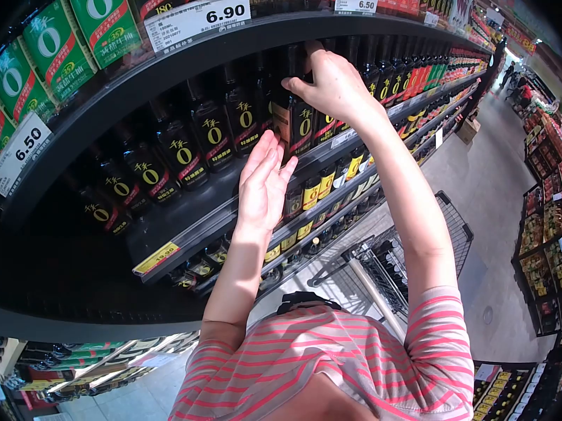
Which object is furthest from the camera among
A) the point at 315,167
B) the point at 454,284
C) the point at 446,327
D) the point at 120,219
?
the point at 315,167

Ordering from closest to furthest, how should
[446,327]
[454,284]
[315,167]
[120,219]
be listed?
1. [446,327]
2. [454,284]
3. [120,219]
4. [315,167]

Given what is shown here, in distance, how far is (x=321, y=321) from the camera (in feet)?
0.961

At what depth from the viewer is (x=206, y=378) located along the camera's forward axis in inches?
7.56

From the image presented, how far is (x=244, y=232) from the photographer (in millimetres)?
307

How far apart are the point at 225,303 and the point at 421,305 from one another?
0.297 meters

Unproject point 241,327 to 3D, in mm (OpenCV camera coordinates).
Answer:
(-72, 212, 347)

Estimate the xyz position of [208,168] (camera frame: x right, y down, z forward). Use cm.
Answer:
(-14.2, -8.3, 40.4)

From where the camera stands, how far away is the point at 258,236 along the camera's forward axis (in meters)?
0.311

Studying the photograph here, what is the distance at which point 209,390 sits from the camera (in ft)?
0.561

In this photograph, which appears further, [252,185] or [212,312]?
[212,312]

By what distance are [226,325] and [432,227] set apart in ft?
1.183

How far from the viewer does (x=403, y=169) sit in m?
0.229

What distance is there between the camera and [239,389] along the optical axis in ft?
0.573

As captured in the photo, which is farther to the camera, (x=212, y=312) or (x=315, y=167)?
(x=315, y=167)

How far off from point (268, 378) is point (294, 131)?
0.363 meters

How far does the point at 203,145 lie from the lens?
1.141 ft

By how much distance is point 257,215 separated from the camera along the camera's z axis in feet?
0.964

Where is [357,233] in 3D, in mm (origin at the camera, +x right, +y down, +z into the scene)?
(568, 168, 1528)

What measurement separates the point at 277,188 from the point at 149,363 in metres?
0.953

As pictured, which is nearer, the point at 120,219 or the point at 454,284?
the point at 454,284

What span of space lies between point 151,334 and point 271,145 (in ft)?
1.665

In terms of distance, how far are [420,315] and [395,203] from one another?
14.7 cm
